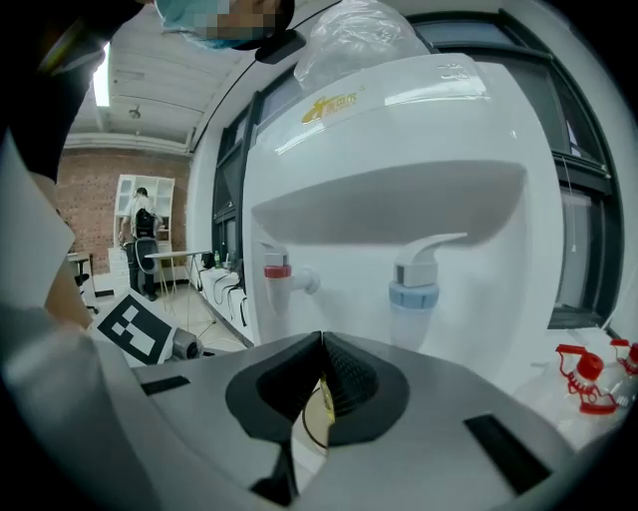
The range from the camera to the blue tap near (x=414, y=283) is 65 mm.
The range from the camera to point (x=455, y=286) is 90 mm.
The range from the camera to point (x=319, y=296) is 167 mm.
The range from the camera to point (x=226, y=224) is 2014 mm.
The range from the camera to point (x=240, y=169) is 1378 mm.
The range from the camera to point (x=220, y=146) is 1934 mm.
